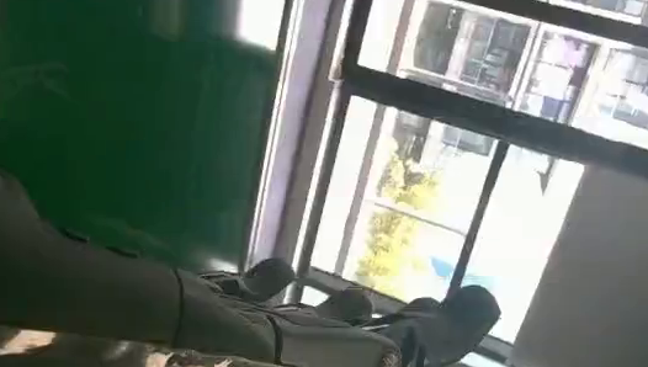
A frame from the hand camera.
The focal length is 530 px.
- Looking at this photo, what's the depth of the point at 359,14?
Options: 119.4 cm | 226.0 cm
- 226.0 cm
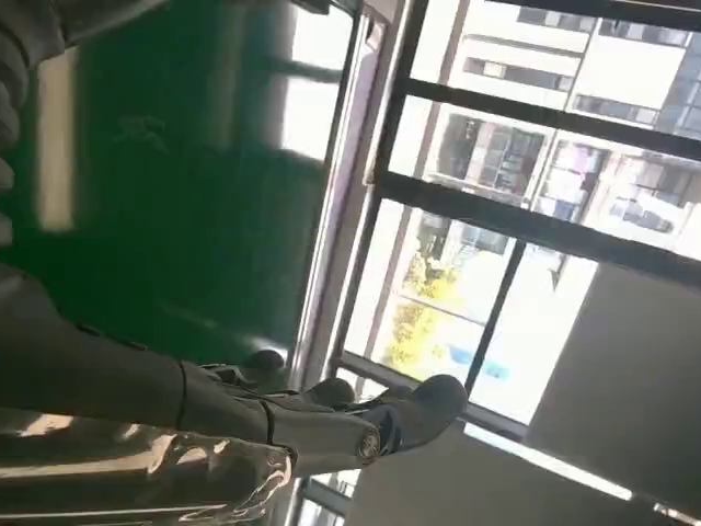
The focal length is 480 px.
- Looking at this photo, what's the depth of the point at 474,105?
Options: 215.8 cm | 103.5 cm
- 215.8 cm
